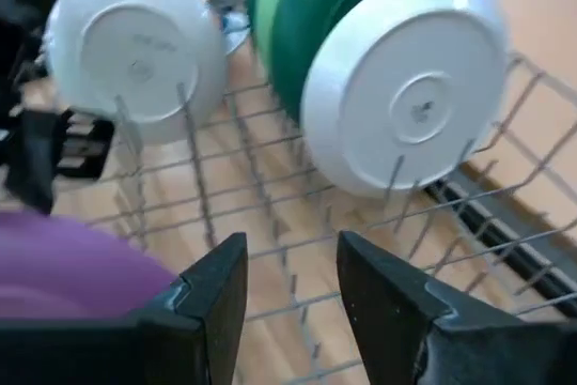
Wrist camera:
the depth at the white plate at 405,83?
(A) 318 mm
(B) 161 mm
(C) 82 mm
-> (A)
In the gripper's camera frame: up or down to point at the white plate at 405,83?
(A) up
(B) down
-> (A)
how far sideways is the white plate at 405,83 from the tool tip
(A) 117 mm left
(B) 117 mm right
-> (B)
